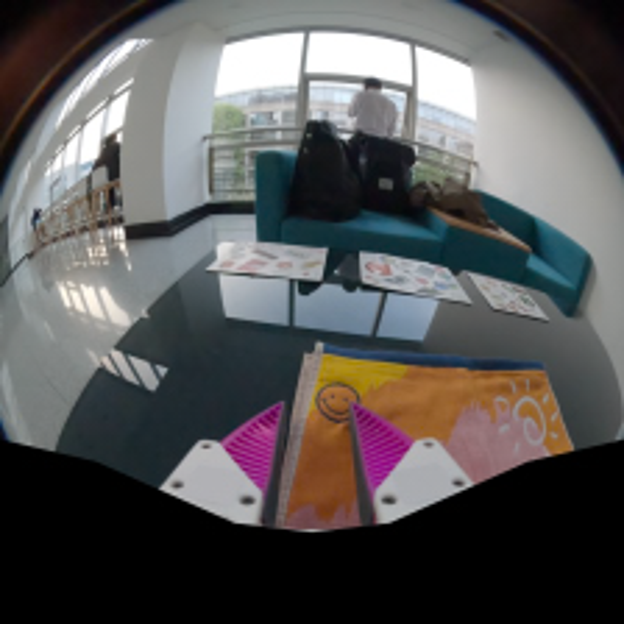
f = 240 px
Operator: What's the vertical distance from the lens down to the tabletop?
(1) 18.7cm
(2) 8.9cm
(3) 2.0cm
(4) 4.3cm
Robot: 1
